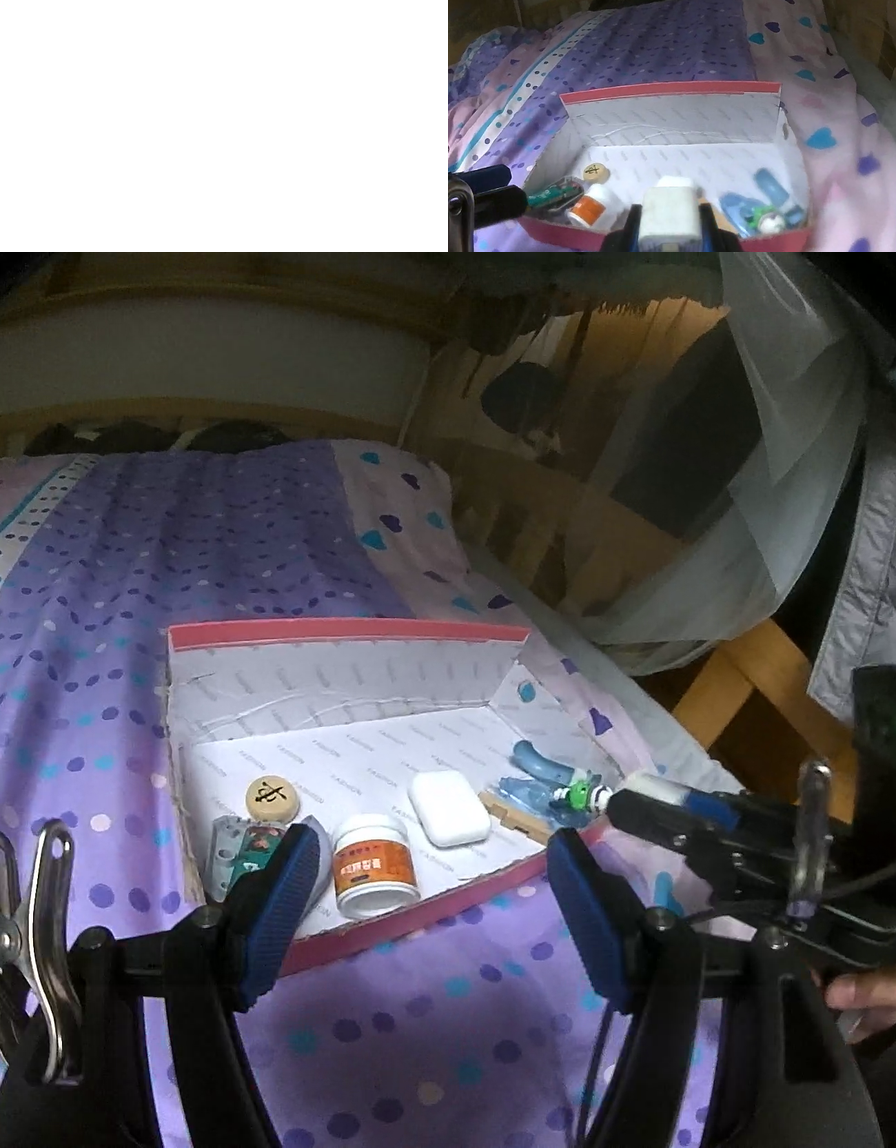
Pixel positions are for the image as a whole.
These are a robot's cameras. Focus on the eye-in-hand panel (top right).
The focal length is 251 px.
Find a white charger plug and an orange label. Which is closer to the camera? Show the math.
White charger plug: at (671, 216), depth: about 10.2 cm
Orange label: at (591, 205), depth: about 21.7 cm
Depths: 10.2 < 21.7
Answer: white charger plug
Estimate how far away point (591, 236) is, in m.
0.191
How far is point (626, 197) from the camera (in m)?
0.273
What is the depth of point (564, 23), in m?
0.860
